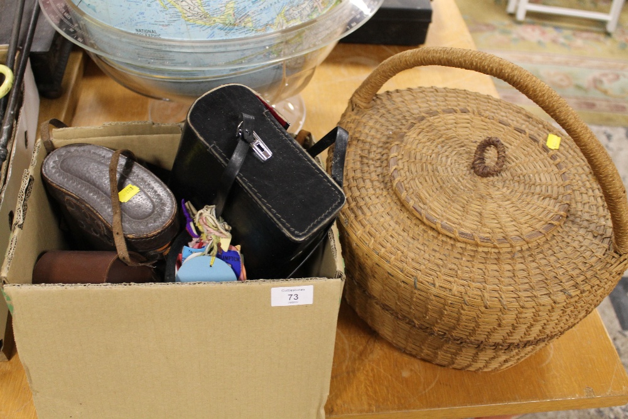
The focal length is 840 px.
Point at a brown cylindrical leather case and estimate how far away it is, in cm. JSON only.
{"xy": [88, 269], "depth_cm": 83.9}
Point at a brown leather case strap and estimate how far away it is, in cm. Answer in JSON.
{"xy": [118, 212], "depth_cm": 84.1}
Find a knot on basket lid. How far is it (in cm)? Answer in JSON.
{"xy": [481, 159], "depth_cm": 89.3}
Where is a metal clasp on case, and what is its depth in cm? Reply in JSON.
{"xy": [256, 144], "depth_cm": 83.6}
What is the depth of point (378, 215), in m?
0.86
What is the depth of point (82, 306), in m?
0.76
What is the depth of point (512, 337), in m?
0.84
